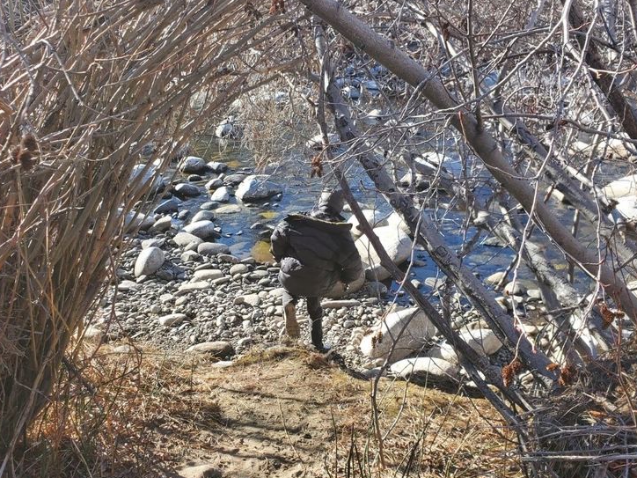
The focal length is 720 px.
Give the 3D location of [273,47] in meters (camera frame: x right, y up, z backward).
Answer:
(-0.23, 0.98, -3.70)

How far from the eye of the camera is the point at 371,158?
388 centimetres

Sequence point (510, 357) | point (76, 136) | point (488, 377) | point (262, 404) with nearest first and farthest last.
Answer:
1. point (76, 136)
2. point (488, 377)
3. point (262, 404)
4. point (510, 357)

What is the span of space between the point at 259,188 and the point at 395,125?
25.9 feet

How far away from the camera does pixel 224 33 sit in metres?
3.31

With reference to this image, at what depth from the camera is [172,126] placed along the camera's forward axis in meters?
3.58

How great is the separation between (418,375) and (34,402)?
9.98 ft

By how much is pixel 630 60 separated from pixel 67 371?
3.05 metres

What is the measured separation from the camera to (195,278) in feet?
25.8

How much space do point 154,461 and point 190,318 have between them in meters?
3.25

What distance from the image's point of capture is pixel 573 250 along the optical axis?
8.40 feet

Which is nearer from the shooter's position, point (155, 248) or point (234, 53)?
point (234, 53)

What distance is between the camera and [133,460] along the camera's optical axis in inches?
141

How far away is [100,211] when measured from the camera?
315cm

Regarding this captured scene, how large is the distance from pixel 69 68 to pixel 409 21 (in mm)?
2059

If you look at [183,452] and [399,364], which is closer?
[183,452]

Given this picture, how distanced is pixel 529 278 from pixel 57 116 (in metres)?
5.81

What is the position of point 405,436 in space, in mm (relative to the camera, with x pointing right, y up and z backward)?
(473, -1076, -3918)

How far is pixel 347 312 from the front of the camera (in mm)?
7116

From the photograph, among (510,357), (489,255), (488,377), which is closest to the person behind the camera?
(488,377)

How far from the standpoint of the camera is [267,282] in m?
7.79

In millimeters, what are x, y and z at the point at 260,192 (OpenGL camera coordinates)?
(-833, 673, -10392)
